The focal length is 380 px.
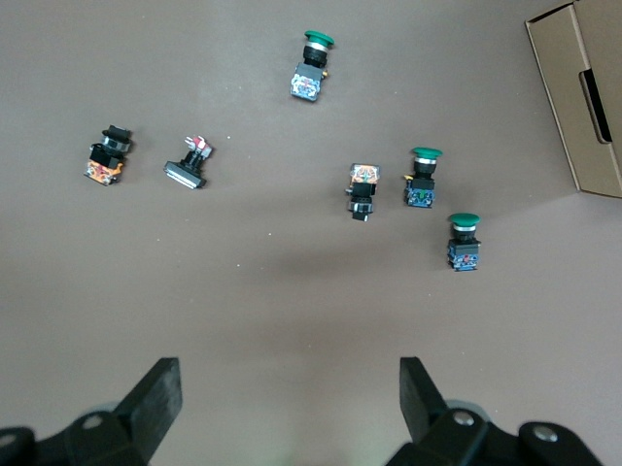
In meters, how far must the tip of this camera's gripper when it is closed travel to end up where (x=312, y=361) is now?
0.460

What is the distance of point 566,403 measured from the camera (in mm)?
623

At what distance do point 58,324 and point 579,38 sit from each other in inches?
31.32

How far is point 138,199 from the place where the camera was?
0.532 meters

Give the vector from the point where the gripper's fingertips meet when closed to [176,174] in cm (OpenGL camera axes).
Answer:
(-17.0, 13.9, -33.0)

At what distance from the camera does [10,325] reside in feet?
1.912

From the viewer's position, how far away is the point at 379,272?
56.2 centimetres

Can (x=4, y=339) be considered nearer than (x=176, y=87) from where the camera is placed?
No

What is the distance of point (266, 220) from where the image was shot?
1.773 ft

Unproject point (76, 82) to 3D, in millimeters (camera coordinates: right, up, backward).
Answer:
(-313, 201, -491)

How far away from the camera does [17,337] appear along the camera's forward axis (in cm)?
58.8

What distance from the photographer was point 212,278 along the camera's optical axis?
0.563 metres

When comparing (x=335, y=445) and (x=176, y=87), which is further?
(x=335, y=445)

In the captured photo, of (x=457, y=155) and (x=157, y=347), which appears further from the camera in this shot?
(x=157, y=347)

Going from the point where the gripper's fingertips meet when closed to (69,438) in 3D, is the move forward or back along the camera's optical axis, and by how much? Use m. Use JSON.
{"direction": "back", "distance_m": 0.064}

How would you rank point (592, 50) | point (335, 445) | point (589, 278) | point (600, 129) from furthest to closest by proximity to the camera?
point (335, 445), point (589, 278), point (600, 129), point (592, 50)

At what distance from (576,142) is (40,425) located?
3.060 feet

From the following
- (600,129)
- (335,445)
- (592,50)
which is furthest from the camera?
(335,445)

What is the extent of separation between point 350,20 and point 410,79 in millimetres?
107

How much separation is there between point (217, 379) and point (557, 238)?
0.568m

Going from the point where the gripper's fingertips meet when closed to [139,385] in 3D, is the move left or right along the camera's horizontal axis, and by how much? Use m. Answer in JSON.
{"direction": "left", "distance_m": 0.048}

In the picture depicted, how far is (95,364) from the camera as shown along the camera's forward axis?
23.68 inches

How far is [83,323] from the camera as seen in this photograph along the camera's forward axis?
58.2cm

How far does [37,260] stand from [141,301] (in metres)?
0.162

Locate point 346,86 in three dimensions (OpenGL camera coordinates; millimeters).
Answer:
(43, 195, -494)

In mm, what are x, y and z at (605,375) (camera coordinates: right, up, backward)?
(478, -230, -609)

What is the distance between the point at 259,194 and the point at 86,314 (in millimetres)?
332
